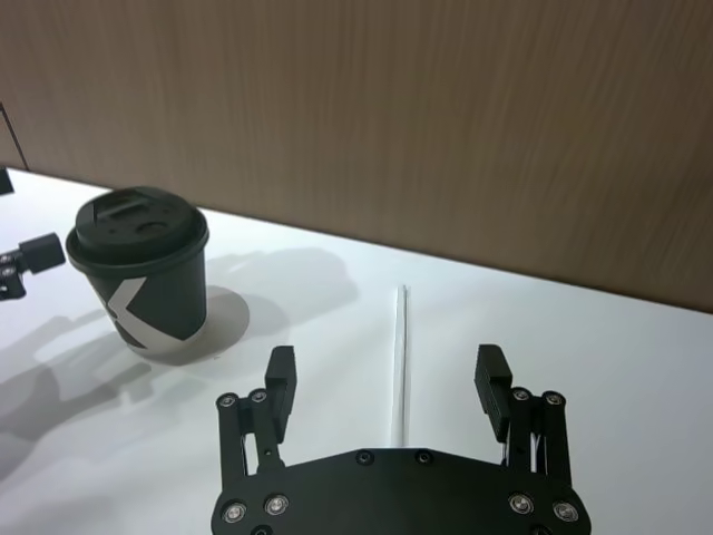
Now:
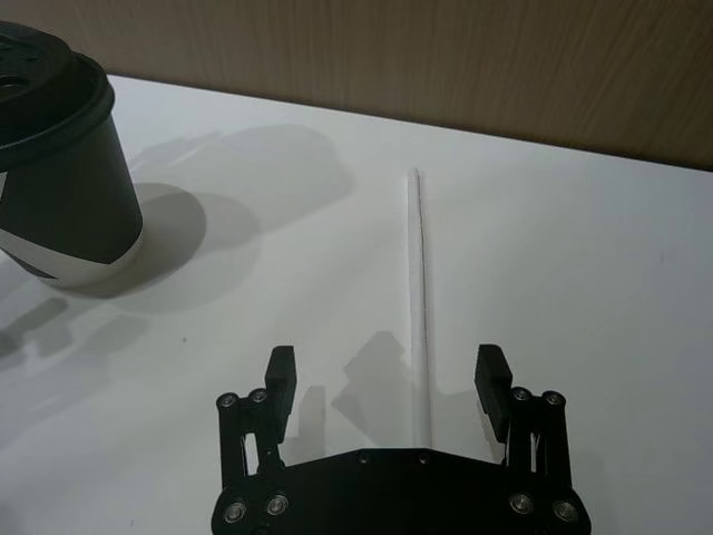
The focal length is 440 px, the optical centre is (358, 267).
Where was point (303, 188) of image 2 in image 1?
[321, 295]
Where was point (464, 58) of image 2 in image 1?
[440, 209]
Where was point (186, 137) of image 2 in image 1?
[237, 253]
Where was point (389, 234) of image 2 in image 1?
[381, 331]
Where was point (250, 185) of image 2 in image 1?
[282, 291]
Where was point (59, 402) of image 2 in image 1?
[143, 434]
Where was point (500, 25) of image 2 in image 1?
[464, 189]
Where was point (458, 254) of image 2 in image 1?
[431, 348]
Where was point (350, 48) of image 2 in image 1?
[360, 198]
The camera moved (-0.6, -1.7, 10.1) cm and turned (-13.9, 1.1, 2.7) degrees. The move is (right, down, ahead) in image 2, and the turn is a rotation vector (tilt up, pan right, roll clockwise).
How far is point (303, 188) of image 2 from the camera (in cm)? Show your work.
Match in image 1: (321, 295)
Lens distortion: small
Without the rotation = (321, 295) rotated by (13.9, -1.1, -2.7) degrees = (311, 189)
Shift in x = 311 − 303 = 8 px, too small to triangulate
Depth by eye ≈ 29.2 cm
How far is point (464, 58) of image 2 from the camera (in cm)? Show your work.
Match in image 1: (440, 209)
Lens distortion: small
Without the rotation = (440, 209) rotated by (13.9, -1.1, -2.7) degrees = (431, 91)
Shift in x = 431 − 464 = -33 px
Pixels from centre = 431 − 358 = 73 px
Depth = (focal length × move right − pixels from centre × move ahead) / shift = (440 × (-0.6) − 73 × 10.1) / (-33) = (-264 − 737.3) / (-33) = -1001.3 / (-33) = 30.3 cm
